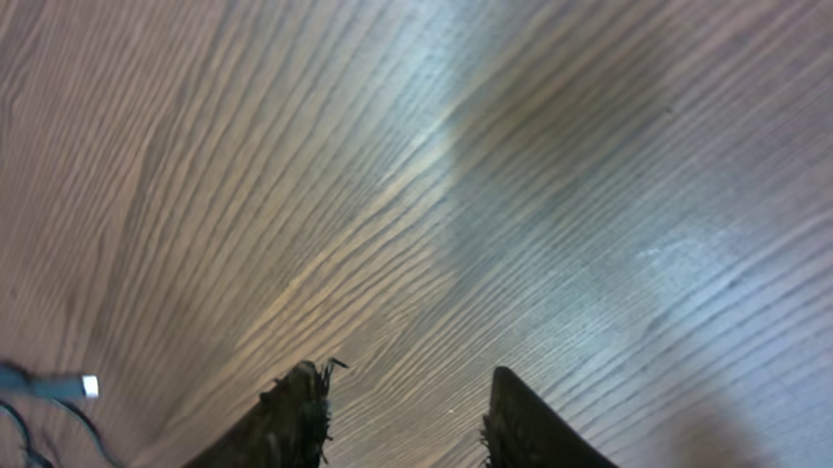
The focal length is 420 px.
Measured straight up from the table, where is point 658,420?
Its height is 0 millimeters.
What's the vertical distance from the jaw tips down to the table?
I'd estimate 149 millimeters.
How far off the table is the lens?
The camera is at 221 millimeters.
